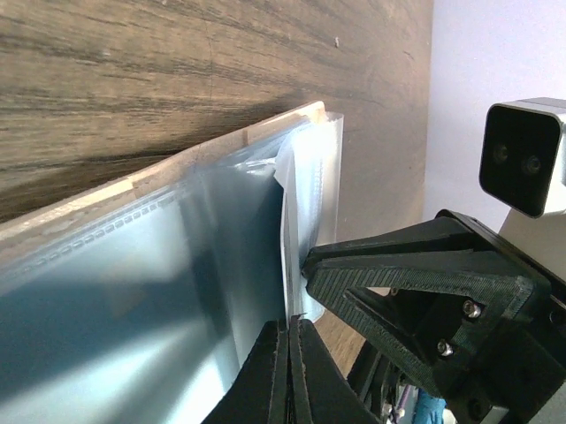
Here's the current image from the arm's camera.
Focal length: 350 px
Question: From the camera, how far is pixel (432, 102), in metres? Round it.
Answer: 0.60 m

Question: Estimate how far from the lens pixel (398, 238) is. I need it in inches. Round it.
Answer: 6 in

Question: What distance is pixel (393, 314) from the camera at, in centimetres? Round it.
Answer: 16 cm

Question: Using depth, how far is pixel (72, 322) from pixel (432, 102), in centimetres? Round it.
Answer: 64 cm

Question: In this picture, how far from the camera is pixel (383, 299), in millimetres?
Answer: 172 mm

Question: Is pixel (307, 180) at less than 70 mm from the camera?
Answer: no

